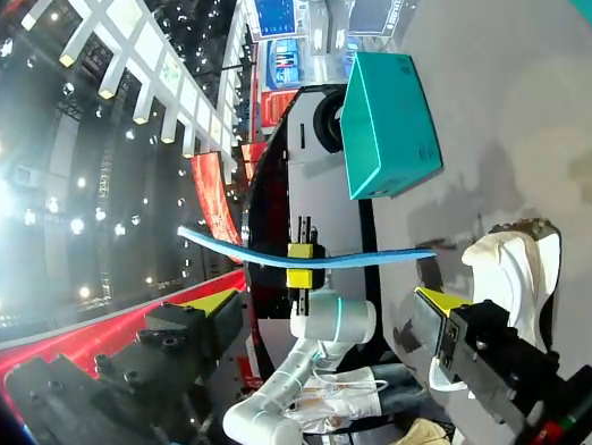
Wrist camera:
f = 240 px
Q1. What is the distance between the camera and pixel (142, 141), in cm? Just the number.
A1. 506.4

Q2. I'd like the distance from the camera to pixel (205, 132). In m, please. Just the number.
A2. 7.115

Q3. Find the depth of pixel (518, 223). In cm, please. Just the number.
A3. 21.7

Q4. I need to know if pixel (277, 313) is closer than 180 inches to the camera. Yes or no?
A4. Yes.

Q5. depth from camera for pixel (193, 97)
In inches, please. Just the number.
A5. 258.6

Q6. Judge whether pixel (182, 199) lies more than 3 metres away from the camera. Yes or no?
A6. Yes.

